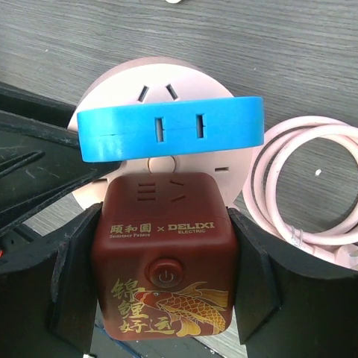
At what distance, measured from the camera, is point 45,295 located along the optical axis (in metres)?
0.075

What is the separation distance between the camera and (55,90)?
32.9cm

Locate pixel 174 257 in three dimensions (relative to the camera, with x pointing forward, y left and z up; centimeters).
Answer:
(10.4, 0.1, -2.8)

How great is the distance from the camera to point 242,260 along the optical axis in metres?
0.112

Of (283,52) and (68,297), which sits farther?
(283,52)

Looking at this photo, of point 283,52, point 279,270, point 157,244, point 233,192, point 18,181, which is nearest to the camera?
point 279,270

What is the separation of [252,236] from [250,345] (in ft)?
0.130

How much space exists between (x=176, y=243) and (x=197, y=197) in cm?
2.9

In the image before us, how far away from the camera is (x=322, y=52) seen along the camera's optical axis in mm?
215

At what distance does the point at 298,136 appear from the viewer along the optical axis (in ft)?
0.692

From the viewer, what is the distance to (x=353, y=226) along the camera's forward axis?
0.215 metres

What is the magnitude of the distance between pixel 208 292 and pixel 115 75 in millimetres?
100

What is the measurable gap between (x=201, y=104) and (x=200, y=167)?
4.8cm

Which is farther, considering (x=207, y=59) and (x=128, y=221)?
(x=207, y=59)

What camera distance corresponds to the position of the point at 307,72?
0.723 feet

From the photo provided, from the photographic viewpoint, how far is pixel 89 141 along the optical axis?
0.108 metres

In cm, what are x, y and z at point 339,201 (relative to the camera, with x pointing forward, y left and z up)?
(22.0, -12.0, -1.7)
